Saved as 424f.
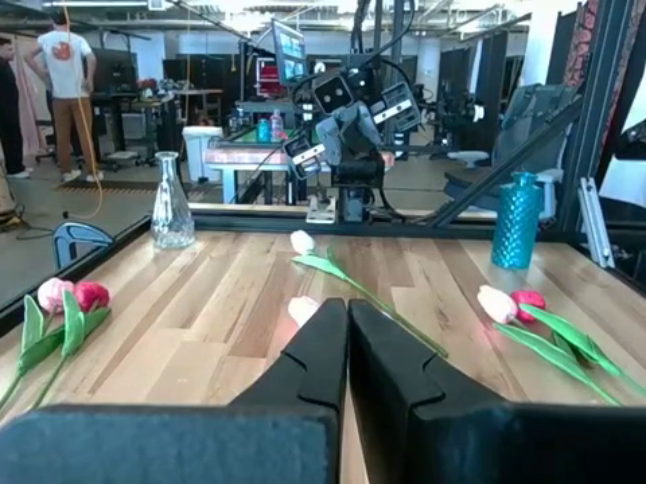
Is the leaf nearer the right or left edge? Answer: Left.
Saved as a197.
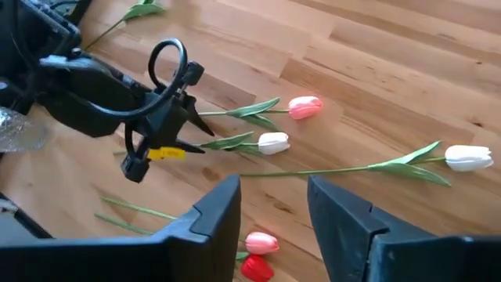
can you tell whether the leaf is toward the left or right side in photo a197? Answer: Right.
